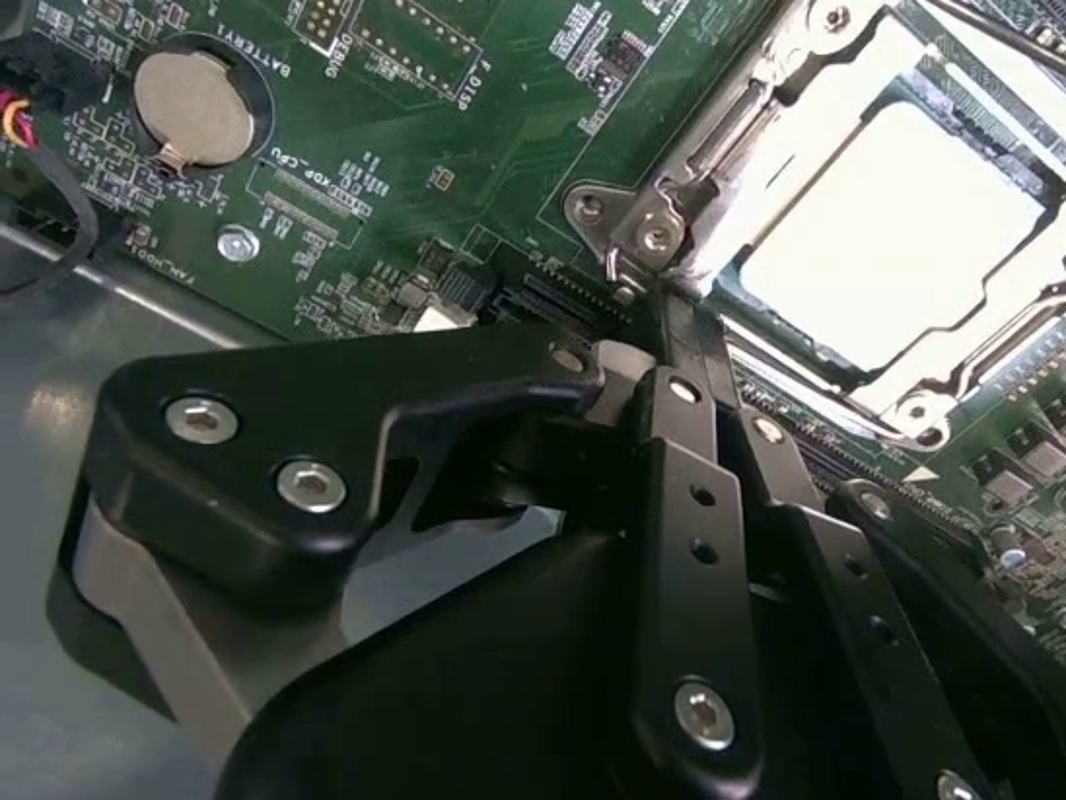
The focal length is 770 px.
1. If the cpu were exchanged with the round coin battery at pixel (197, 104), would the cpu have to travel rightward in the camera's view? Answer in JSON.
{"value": "no"}
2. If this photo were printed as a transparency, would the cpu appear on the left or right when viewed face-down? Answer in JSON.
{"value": "left"}
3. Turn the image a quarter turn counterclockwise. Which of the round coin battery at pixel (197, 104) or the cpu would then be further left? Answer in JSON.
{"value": "the round coin battery"}
